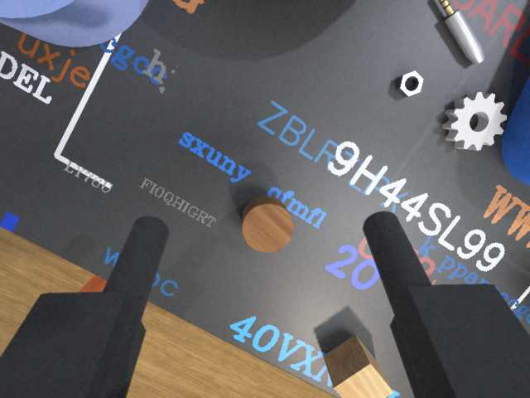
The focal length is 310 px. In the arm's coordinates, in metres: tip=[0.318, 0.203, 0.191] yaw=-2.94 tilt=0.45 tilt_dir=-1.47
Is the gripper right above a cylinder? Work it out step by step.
Cylinder: pixel (267, 224)
Spot straight below the gripper: (257, 181)
Offset right in the picture ≈ 0.004 m
Offset up in the picture ≈ -0.023 m
Picture right, in the arm's axes = (cos(yaw), sin(yaw)) = (cos(-2.94), sin(-2.94)) = (-0.980, -0.200)
Picture up, in the arm's axes = (-sin(yaw), cos(yaw)) = (0.200, -0.980)
Move = offset right × picture right + offset up × picture up = 0.004 × (-0.980, -0.200) + (-0.023) × (0.200, -0.980) = (-0.009, 0.022) m
New position = tip + move = (0.318, 0.203) + (-0.009, 0.022) = (0.309, 0.225) m
Distance to move = √((-0.009)² + 0.022²) = 0.024 m
Lined up (within 0.02 m)? 0.024 ≥ 0.02, so no
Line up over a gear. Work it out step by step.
Gear: pixel (484, 122)
Spot straight below the gripper: (257, 181)
Offset right in the picture ≈ 0.145 m
Offset up in the picture ≈ 0.034 m
Picture right, in the arm's axes = (cos(yaw), sin(yaw)) = (cos(-2.94), sin(-2.94)) = (-0.980, -0.200)
Picture up, in the arm's axes = (-sin(yaw), cos(yaw)) = (0.200, -0.980)
Move = offset right × picture right + offset up × picture up = 0.145 × (-0.980, -0.200) + 0.034 × (0.200, -0.980) = (-0.135, -0.062) m
New position = tip + move = (0.318, 0.203) + (-0.135, -0.062) = (0.183, 0.141) m
Distance to move = √((-0.135)² + (-0.062)²) = 0.149 m
Lined up already (within 0.02 m)? 0.149 ≥ 0.02, so no
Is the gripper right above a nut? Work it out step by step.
Nut: pixel (416, 82)
Spot straight below the gripper: (257, 181)
Offset right in the picture ≈ 0.099 m
Offset up in the picture ≈ 0.058 m
Picture right, in the arm's axes = (cos(yaw), sin(yaw)) = (cos(-2.94), sin(-2.94)) = (-0.980, -0.200)
Picture up, in the arm's axes = (-sin(yaw), cos(yaw)) = (0.200, -0.980)
Move = offset right × picture right + offset up × picture up = 0.099 × (-0.980, -0.200) + 0.058 × (0.200, -0.980) = (-0.085, -0.077) m
New position = tip + move = (0.318, 0.203) + (-0.085, -0.077) = (0.233, 0.126) m
Distance to move = √((-0.085)² + (-0.077)²) = 0.115 m
Lined up (within 0.02 m)? 0.115 ≥ 0.02, so no
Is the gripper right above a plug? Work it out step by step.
Plug: pixel (463, 33)
Spot straight below the gripper: (257, 181)
Offset right in the picture ≈ 0.122 m
Offset up in the picture ≈ 0.084 m
Picture right, in the arm's axes = (cos(yaw), sin(yaw)) = (cos(-2.94), sin(-2.94)) = (-0.980, -0.200)
Picture up, in the arm's axes = (-sin(yaw), cos(yaw)) = (0.200, -0.980)
Move = offset right × picture right + offset up × picture up = 0.122 × (-0.980, -0.200) + 0.084 × (0.200, -0.980) = (-0.103, -0.107) m
New position = tip + move = (0.318, 0.203) + (-0.103, -0.107) = (0.215, 0.096) m
Distance to move = √((-0.103)² + (-0.107)²) = 0.149 m
Lined up (within 0.02 m)? 0.149 ≥ 0.02, so no
